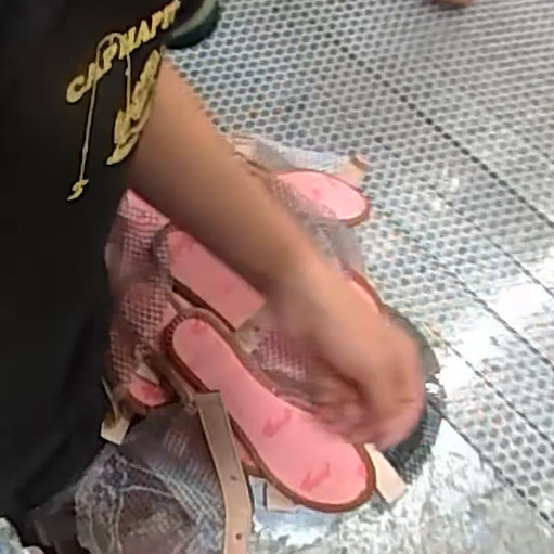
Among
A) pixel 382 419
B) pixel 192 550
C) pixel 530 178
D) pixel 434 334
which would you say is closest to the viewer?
pixel 382 419

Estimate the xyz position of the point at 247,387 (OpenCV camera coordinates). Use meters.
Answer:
(-0.027, 0.100, 0.678)

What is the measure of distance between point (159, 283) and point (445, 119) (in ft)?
1.522

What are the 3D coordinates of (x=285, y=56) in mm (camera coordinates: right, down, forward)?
(9, -282, 971)

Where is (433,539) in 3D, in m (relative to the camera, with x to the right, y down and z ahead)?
(0.142, 0.242, 0.712)

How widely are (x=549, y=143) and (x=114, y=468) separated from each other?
0.641 meters

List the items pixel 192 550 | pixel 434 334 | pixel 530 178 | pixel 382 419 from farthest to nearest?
pixel 530 178 → pixel 434 334 → pixel 192 550 → pixel 382 419

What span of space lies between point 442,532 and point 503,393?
0.578ft

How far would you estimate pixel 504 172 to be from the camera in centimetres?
92.5

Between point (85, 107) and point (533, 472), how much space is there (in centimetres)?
65.9

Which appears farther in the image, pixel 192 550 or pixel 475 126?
pixel 475 126

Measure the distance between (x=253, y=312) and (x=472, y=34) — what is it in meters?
0.551

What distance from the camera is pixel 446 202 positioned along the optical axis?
2.977 feet

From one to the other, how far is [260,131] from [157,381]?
0.376 m

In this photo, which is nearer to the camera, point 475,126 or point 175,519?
point 175,519

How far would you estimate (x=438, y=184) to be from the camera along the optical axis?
0.914 metres

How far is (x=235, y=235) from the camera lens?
550mm

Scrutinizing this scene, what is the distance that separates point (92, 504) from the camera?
0.672m

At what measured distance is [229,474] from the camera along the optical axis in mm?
655

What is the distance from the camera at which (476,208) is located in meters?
0.908

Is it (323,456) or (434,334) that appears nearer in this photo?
(323,456)

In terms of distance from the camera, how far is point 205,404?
632mm

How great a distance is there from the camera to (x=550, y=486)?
30.75 inches
